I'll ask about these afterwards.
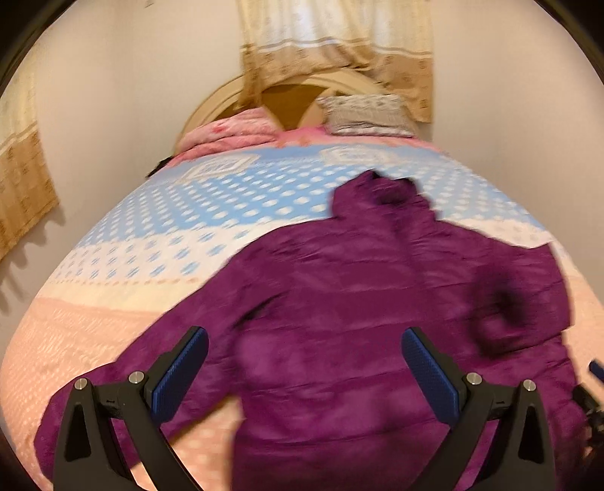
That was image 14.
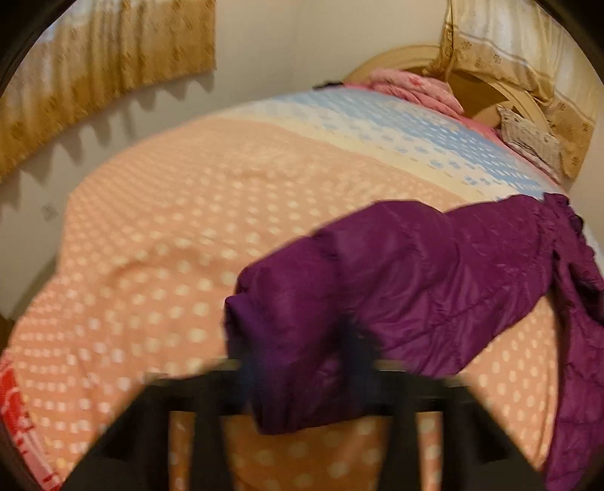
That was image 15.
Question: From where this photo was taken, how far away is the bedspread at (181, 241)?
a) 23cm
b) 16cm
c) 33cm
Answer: b) 16cm

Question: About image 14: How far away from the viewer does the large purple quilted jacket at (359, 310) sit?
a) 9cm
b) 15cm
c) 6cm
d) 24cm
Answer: d) 24cm

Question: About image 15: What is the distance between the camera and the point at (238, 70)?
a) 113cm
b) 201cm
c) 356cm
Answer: a) 113cm

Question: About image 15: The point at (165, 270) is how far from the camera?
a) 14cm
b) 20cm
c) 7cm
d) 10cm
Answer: a) 14cm

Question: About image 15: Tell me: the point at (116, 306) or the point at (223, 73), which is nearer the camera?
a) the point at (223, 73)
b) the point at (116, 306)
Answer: b) the point at (116, 306)

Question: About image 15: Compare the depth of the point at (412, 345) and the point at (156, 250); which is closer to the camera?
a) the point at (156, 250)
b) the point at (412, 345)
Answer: b) the point at (412, 345)

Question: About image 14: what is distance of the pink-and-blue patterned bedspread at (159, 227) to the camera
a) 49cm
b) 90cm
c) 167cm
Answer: a) 49cm

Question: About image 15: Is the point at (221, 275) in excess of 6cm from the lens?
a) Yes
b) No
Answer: a) Yes

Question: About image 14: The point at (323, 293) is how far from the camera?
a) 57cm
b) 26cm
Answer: b) 26cm

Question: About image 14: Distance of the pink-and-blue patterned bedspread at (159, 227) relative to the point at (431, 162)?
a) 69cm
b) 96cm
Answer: b) 96cm

